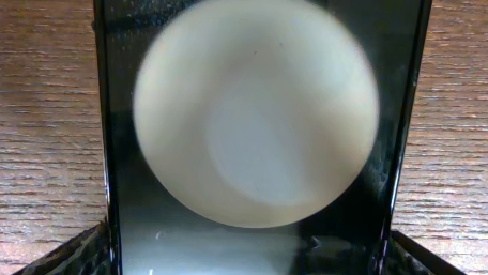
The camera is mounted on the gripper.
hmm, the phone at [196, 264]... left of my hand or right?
From the hand's current position, the phone at [196, 264] is to the left.
